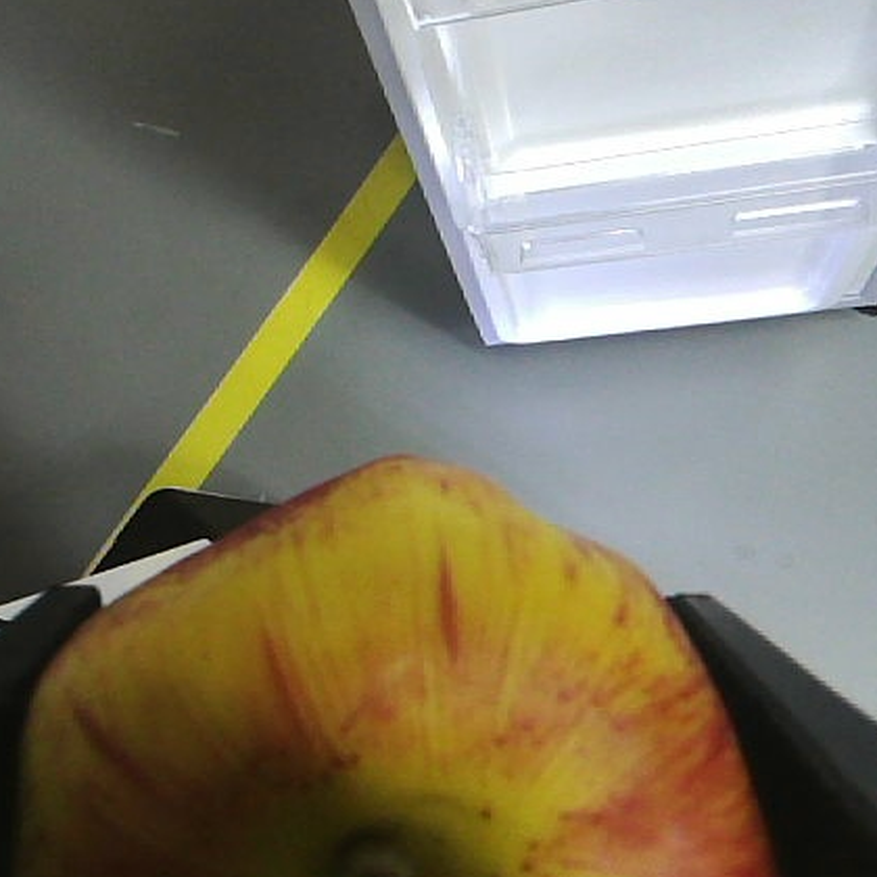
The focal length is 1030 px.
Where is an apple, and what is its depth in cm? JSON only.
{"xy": [406, 713], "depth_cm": 8.4}
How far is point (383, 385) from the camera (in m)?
1.13
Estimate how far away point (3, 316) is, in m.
1.26
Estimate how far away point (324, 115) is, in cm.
125.5
